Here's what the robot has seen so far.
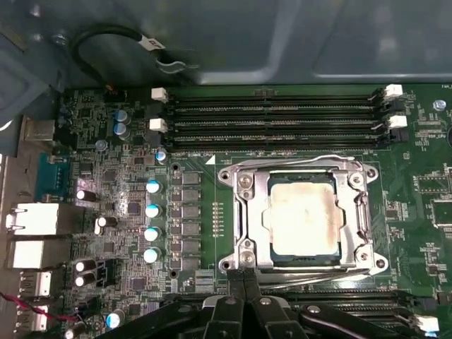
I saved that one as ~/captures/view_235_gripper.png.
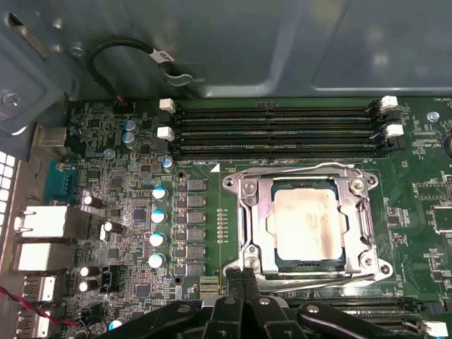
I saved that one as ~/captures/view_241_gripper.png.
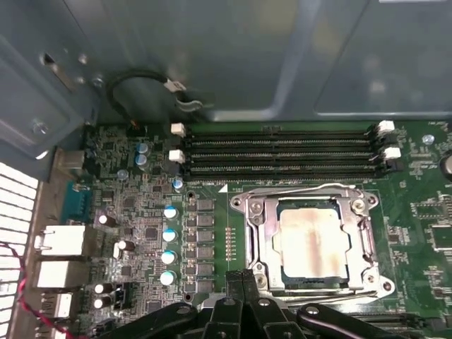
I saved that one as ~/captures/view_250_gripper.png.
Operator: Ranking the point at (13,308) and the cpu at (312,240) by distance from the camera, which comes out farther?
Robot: the cpu at (312,240)
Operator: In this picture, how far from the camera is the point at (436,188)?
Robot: around 198 mm
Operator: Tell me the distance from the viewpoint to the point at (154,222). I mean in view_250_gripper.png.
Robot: around 191 mm
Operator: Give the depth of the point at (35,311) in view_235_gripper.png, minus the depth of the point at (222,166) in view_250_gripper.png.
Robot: -68 mm
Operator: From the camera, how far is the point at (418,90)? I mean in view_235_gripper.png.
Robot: around 191 mm
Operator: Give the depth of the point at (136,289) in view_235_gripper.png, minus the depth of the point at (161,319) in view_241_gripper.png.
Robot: 71 mm
